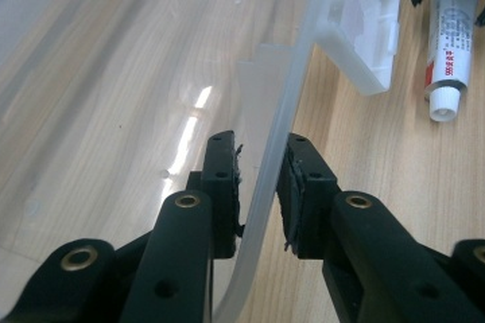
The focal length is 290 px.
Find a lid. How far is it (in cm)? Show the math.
Pixel: (445, 96)
Edge pixels: (445, 86), (445, 120)
Size in the image = 120 − 86 = 34 px
Actual size ≈ 2.0 cm
Distance = focal length × actual size / size in the image = 290 × 2.0 / 34 = 17.1 cm
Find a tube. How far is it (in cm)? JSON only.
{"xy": [450, 42], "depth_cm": 18.3}
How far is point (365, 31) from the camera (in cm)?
14.0
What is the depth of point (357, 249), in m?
0.062
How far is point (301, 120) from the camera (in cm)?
19.3
